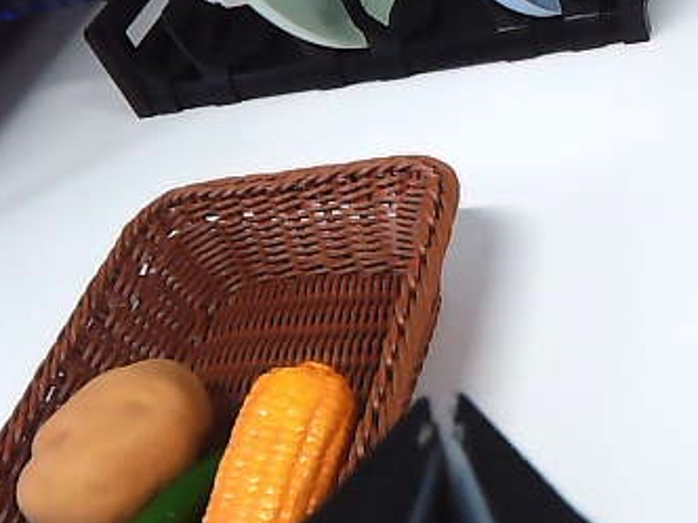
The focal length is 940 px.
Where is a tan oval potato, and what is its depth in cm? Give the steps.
Position in the image: (139, 421)
Edge pixels: (67, 399), (153, 495)
Size in pixels = √((153 - 67)² + (495 - 399)²) = 129 px
Actual size ≈ 5.7 cm
Depth = focal length × actual size / size in pixels = 940 × 5.7 / 129 = 41.5 cm
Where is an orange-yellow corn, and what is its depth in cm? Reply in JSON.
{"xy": [297, 414], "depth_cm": 37.2}
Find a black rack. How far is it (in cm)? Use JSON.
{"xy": [209, 53], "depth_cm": 73.3}
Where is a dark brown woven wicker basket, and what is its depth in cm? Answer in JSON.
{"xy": [238, 278], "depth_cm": 53.6}
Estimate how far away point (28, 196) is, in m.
0.726
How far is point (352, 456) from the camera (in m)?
0.351
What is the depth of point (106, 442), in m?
0.399
